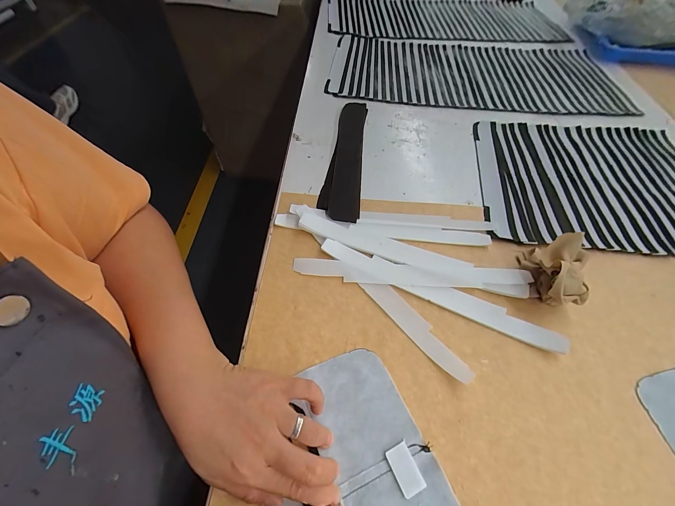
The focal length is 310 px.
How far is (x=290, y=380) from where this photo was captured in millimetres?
237

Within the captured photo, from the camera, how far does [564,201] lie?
1.410 ft

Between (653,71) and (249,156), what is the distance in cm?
121.8

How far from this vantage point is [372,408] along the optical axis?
264 millimetres

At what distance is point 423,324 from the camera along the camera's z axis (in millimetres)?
311

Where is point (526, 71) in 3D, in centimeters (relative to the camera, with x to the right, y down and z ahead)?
(40.3, -38.7, 65.2)

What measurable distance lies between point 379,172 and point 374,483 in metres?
0.361

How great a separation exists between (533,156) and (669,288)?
24.8 centimetres

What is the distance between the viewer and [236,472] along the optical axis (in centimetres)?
20.5

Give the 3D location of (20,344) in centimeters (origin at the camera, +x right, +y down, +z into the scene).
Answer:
(-15.3, 4.4, 14.7)

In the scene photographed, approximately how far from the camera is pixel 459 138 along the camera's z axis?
48.8 centimetres

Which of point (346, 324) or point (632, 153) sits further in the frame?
point (632, 153)

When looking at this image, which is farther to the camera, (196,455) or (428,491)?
(428,491)

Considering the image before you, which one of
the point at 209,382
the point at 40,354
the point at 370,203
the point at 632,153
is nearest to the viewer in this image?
the point at 40,354

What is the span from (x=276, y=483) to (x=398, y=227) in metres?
0.280

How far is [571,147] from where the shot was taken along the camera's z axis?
480 millimetres

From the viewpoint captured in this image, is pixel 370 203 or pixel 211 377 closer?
pixel 211 377

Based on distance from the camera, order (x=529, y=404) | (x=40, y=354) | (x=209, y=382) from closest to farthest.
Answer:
1. (x=40, y=354)
2. (x=209, y=382)
3. (x=529, y=404)

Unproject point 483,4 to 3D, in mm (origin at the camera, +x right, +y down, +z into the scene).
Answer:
(390, -666, 816)

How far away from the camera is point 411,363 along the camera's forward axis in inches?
11.34

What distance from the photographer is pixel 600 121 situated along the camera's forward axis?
503mm

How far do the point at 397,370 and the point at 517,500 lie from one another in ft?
0.408

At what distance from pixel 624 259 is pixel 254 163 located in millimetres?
1259
